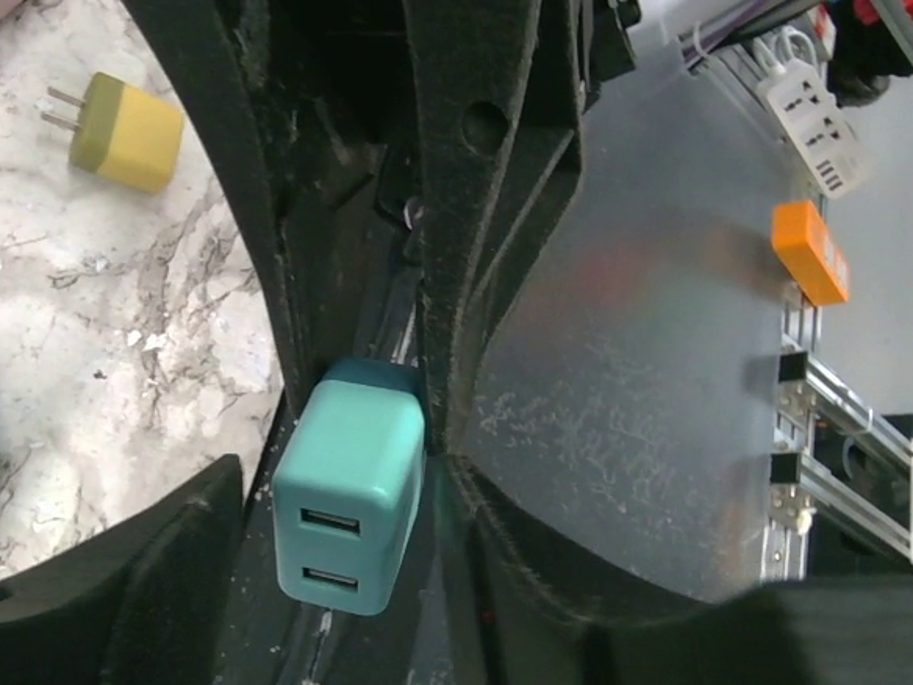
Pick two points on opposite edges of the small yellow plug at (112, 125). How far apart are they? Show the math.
Real size ~ 4.4 cm
Edge pixels: (97, 172), (127, 85)
Apparent size = sqrt((127 - 97)**2 + (172 - 85)**2) = 92 px
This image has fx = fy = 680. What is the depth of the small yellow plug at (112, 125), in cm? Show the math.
Distance from the camera = focal length * real size / apparent size = 680 * 4.4 / 92 = 32.5 cm
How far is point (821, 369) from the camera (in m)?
0.70
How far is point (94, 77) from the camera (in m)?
0.31
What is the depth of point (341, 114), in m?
0.16
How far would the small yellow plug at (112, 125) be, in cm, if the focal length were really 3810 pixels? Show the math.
Distance from the camera = focal length * real size / apparent size = 3810 * 4.4 / 92 = 182.2 cm
